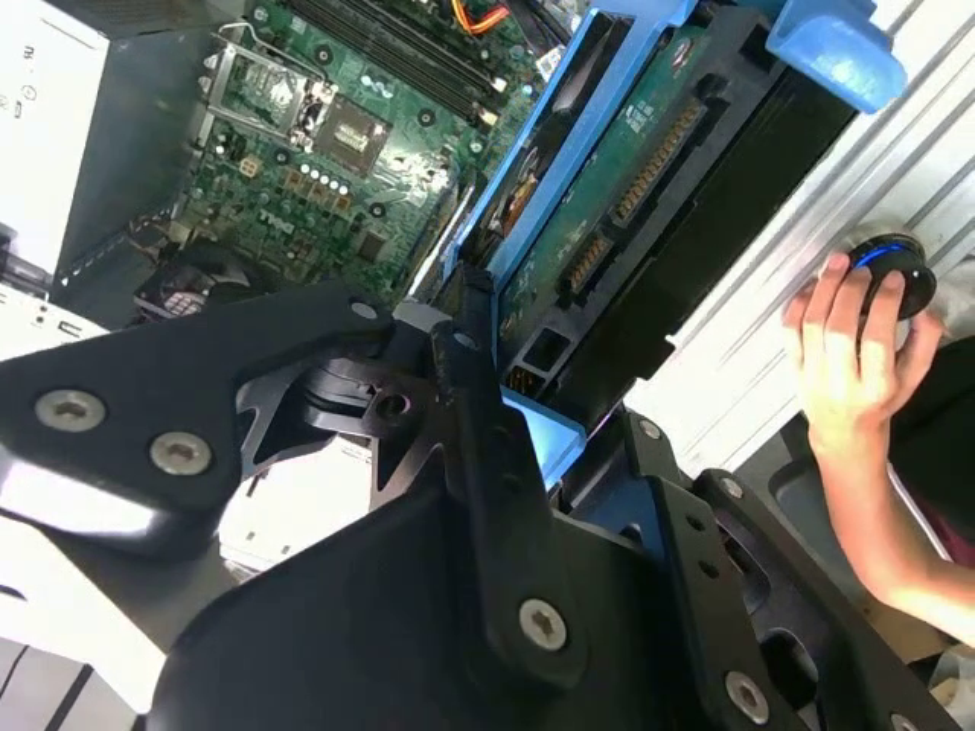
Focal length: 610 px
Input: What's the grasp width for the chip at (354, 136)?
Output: 0.041 m.
